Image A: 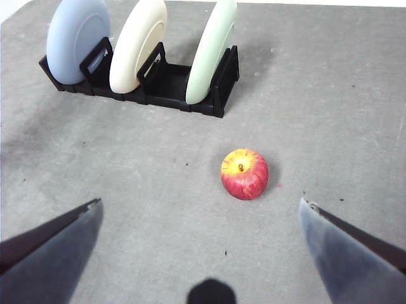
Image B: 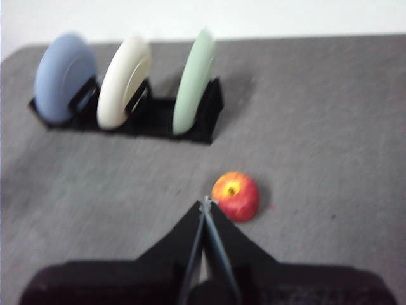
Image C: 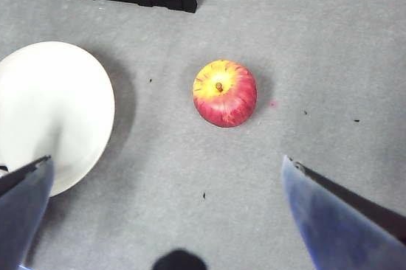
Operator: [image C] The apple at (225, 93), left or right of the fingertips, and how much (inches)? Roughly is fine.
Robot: Right: 2 inches
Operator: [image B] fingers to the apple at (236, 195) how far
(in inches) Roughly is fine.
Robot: 11 inches
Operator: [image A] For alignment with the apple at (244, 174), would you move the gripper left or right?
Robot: Right
